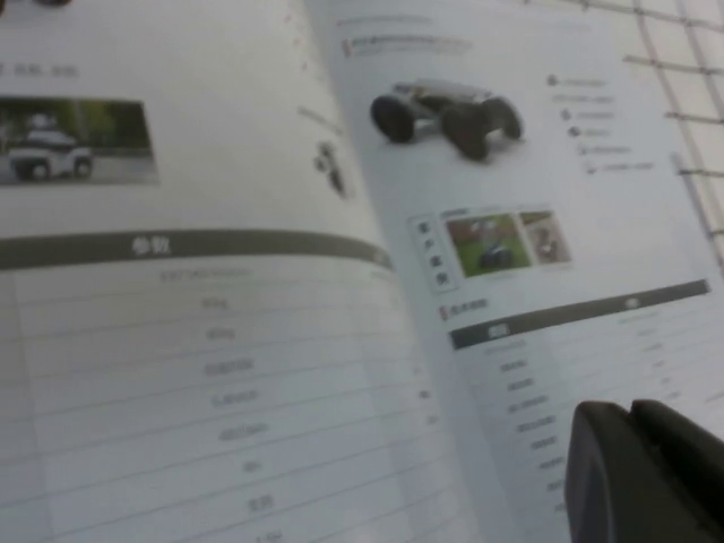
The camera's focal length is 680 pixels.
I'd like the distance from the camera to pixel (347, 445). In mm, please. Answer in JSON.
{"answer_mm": 207}
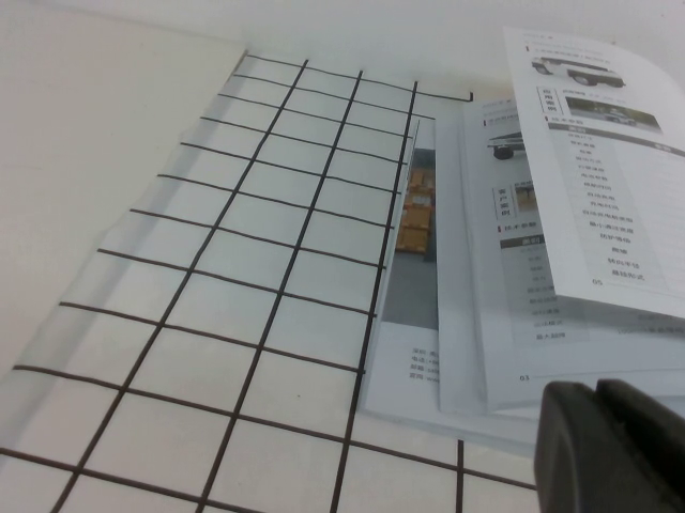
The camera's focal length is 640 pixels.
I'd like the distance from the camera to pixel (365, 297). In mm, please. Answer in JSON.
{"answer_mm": 312}
